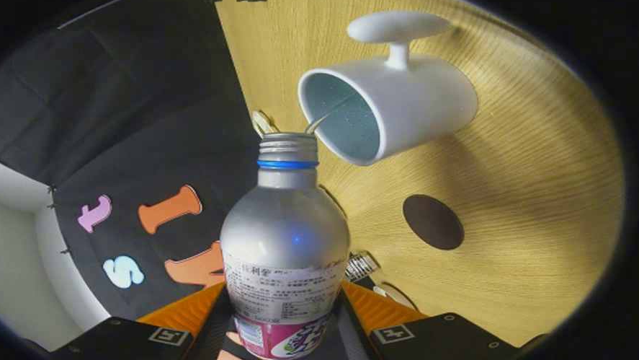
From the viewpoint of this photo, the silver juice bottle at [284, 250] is 9 centimeters away.
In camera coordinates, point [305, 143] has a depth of 10 centimeters.
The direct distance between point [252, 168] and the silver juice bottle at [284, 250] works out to 66 centimeters.
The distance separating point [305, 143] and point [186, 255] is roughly 68 centimeters.
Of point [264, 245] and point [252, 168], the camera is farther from point [252, 168].
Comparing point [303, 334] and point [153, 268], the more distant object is point [153, 268].
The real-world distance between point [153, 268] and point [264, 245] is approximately 73 centimeters.
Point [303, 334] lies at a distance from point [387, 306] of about 5 centimeters.
